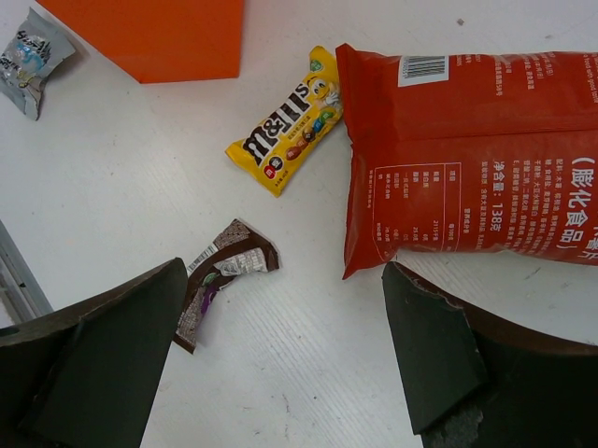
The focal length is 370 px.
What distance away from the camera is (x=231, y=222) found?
1.104 feet

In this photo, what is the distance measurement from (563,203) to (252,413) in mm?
284

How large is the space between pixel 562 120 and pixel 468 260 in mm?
128

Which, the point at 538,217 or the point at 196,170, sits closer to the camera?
the point at 538,217

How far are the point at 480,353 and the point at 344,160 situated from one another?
0.28m

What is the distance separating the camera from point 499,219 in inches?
8.83

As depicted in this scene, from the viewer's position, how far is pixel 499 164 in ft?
0.72

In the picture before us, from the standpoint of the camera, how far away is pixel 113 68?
0.40 metres

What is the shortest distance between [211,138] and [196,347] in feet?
0.66

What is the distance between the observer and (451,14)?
0.33m

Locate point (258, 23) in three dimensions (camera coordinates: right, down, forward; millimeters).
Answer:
(-42, -210, 369)

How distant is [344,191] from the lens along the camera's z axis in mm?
330

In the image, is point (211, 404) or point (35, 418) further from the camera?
point (211, 404)

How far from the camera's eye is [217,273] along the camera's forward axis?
0.32 meters

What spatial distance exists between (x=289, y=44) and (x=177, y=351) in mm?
315

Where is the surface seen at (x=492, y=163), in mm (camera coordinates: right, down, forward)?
(118, -40, 221)

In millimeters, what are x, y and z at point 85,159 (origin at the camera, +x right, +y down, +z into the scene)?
(-229, -76, 388)

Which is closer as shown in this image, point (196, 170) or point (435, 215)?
point (435, 215)

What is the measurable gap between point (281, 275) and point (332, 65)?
7.55 inches

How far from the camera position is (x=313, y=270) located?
1.066 feet

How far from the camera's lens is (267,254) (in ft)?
1.06

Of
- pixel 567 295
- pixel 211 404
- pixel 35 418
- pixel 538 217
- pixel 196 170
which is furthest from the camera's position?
pixel 196 170

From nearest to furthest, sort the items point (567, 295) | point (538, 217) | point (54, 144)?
1. point (538, 217)
2. point (567, 295)
3. point (54, 144)
